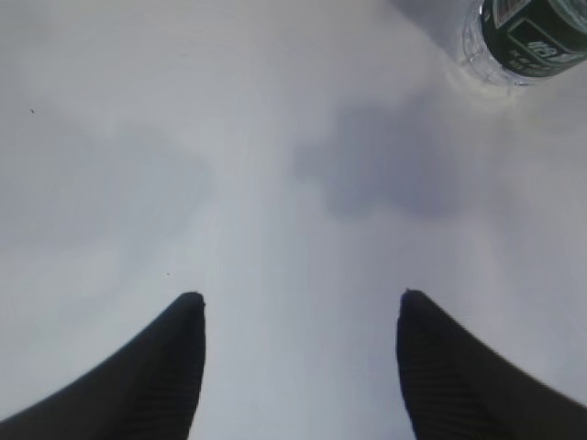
Question: In 3D, how far are the fingertips from the bottle (inches)?
Answer: Roughly 6.9 inches.

